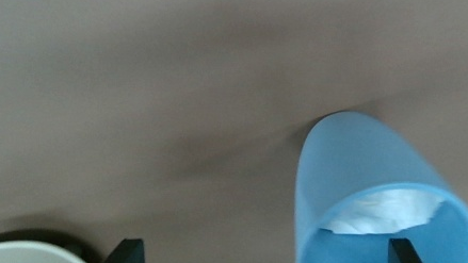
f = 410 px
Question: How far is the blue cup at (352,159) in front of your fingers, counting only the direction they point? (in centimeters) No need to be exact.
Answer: Along where the gripper points, the separation between its tips and the blue cup at (352,159) is 3 centimeters.

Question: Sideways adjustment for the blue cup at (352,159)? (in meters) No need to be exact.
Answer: The side offset from the fingertips to the blue cup at (352,159) works out to 0.04 meters right.

